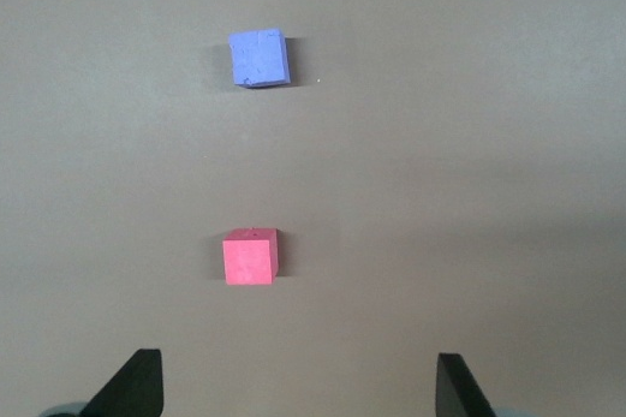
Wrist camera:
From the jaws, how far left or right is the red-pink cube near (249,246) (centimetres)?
Around 9.1 centimetres left.
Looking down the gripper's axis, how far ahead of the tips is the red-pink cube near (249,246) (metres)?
Still 0.423 metres.
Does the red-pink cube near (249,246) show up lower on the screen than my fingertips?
No.
